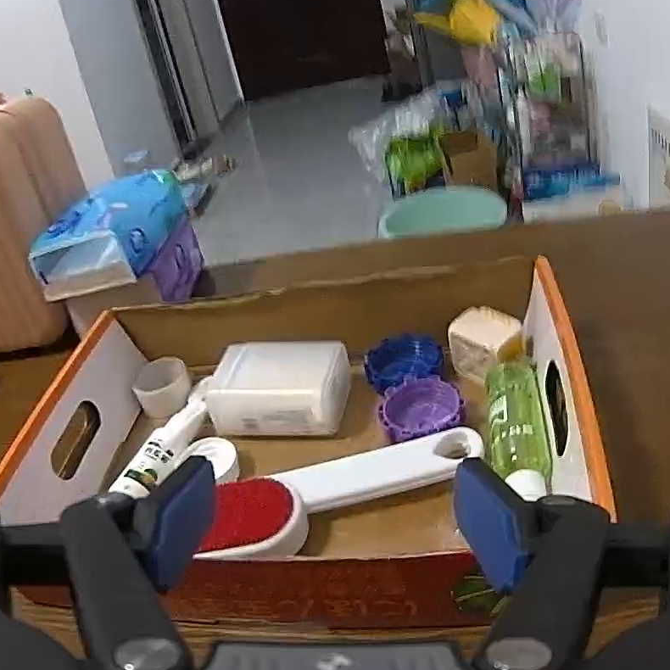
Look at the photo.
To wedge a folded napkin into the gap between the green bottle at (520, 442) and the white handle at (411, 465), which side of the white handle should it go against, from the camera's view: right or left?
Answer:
right
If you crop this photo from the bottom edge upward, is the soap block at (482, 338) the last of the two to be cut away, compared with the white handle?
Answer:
yes
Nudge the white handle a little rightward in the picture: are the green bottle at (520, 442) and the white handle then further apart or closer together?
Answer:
closer together
